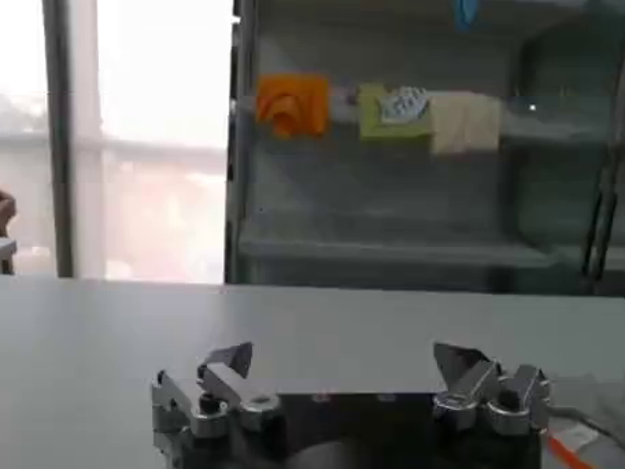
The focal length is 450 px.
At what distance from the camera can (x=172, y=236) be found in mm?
1800

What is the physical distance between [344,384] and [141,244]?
155.8 cm

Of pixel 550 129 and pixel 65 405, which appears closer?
pixel 65 405

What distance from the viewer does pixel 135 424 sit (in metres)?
0.344

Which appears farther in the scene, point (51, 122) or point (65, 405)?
point (51, 122)

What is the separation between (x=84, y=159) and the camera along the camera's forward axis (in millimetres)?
1735

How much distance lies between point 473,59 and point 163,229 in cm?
130.4

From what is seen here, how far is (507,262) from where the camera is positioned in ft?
4.174

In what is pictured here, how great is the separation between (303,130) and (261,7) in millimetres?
575

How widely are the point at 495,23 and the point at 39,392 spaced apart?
1.494 metres

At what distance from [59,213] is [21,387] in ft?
5.147

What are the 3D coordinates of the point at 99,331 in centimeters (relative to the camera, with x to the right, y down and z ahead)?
(-23.4, 10.6, 49.6)

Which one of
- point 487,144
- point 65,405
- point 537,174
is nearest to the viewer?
point 65,405

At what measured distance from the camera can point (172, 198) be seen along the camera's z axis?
177.0 cm

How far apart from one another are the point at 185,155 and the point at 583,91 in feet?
4.375

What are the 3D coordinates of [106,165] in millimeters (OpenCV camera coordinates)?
(-791, -265, 1742)

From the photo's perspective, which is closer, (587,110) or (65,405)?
(65,405)

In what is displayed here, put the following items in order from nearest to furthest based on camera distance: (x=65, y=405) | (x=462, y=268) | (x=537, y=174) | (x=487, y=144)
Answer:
(x=65, y=405) → (x=487, y=144) → (x=537, y=174) → (x=462, y=268)

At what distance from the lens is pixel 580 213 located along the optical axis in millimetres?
1225

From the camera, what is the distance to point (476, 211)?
5.357 feet

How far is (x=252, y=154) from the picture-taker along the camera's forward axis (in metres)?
1.532

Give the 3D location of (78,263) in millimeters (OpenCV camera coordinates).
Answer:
(-936, 118, 1814)

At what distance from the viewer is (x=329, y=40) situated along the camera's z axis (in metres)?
1.502
